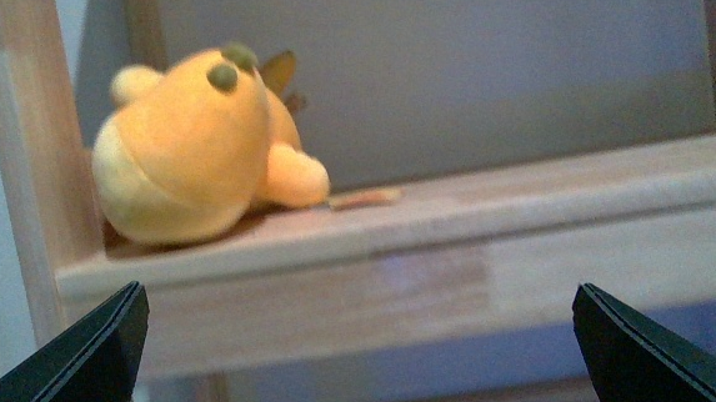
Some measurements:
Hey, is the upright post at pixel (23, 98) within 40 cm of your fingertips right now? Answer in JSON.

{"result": true}

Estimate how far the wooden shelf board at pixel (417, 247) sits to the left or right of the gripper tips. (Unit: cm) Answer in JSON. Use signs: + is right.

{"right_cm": 4.9}

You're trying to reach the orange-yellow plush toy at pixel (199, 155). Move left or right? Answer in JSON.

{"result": "left"}

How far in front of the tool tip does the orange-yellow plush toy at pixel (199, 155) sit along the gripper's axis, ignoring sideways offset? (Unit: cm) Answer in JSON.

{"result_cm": 17.4}

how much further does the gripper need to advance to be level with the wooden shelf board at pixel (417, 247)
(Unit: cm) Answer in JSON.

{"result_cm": 15.0}

